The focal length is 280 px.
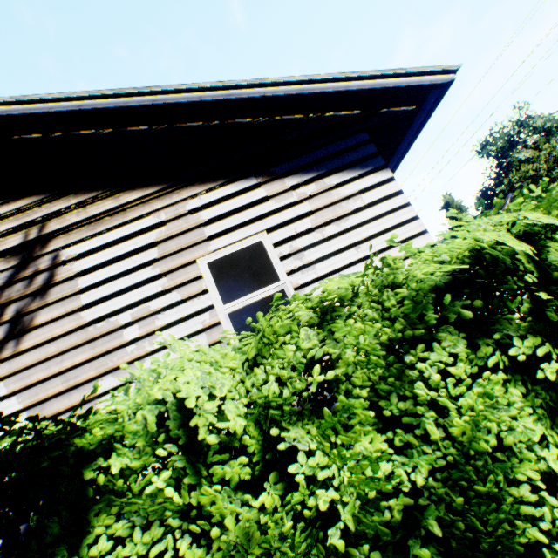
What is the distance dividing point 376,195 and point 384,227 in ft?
1.69

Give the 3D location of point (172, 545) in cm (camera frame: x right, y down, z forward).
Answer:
(-60, 151, 158)

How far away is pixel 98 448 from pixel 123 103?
422 centimetres

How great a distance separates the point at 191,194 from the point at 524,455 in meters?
4.29

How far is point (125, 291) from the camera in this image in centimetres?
375

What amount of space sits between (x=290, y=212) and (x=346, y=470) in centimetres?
319

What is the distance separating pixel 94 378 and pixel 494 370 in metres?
4.19

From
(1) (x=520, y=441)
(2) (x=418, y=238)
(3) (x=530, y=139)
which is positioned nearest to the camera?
(1) (x=520, y=441)

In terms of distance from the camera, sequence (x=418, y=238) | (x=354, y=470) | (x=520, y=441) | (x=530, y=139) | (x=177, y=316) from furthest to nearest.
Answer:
1. (x=530, y=139)
2. (x=418, y=238)
3. (x=177, y=316)
4. (x=520, y=441)
5. (x=354, y=470)

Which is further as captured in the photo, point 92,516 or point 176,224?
point 176,224

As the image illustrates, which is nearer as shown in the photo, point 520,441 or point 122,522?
point 122,522

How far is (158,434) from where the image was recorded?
5.93 ft

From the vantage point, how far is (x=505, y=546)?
1499 mm

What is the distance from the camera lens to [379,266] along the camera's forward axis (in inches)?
150

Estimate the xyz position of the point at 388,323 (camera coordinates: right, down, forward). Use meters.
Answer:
(0.80, 0.33, 2.03)

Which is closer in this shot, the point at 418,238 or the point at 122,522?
the point at 122,522

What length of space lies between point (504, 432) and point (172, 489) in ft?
6.39

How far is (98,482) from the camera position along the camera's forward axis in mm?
1563

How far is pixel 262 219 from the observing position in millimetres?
3992

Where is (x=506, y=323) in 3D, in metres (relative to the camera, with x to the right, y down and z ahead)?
(1.59, 0.31, 1.95)

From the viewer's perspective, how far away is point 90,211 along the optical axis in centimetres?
404

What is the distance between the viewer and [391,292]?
191 centimetres

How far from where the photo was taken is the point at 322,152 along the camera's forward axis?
4.26 meters
